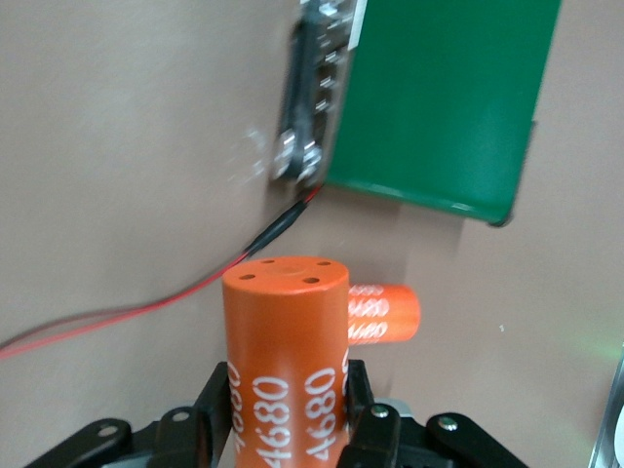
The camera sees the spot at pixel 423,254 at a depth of 343 millimetres.
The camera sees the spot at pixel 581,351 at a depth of 438 millimetres.
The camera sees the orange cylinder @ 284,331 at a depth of 114 millimetres.
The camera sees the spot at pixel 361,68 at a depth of 224 millimetres.
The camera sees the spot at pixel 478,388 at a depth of 389 millimetres.
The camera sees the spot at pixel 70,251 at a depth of 245 millimetres.
